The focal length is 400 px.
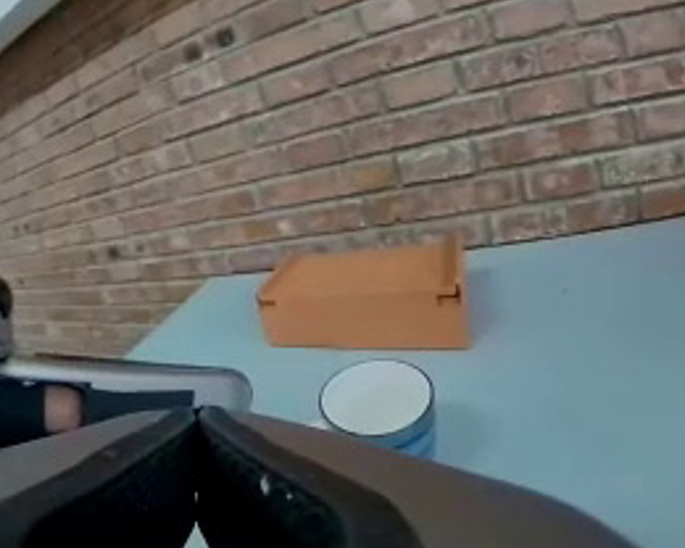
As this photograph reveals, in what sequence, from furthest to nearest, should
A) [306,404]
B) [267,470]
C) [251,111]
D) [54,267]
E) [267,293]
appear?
1. [54,267]
2. [251,111]
3. [267,293]
4. [306,404]
5. [267,470]

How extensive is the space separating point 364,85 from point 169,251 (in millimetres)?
514

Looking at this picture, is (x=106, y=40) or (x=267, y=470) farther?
(x=106, y=40)

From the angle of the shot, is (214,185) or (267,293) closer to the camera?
(267,293)

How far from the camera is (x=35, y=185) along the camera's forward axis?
2.621 ft

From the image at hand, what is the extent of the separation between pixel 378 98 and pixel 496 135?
181 millimetres

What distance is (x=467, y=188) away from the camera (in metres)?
0.624

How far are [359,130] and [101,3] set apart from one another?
1.851ft

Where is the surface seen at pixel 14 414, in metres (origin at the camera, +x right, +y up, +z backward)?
(-0.098, -0.050, -0.095)

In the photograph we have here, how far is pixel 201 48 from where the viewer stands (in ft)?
1.925

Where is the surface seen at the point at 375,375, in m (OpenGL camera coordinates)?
(0.025, -0.073, -0.299)

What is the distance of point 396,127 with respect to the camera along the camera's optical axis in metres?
0.603

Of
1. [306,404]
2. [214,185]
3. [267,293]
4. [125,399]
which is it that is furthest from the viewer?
[214,185]

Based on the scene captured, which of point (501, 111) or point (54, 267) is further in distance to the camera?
point (54, 267)

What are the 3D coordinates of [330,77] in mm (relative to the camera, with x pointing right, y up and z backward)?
(-5, 300, -584)

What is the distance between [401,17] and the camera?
529 mm

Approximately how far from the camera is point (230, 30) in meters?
0.567

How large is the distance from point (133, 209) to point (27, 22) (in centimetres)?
48.5

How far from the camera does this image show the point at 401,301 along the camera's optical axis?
0.442 m

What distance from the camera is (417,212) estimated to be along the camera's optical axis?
65.6 centimetres

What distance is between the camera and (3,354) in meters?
0.091

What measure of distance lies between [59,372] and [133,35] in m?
0.743

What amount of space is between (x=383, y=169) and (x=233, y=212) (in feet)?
0.930
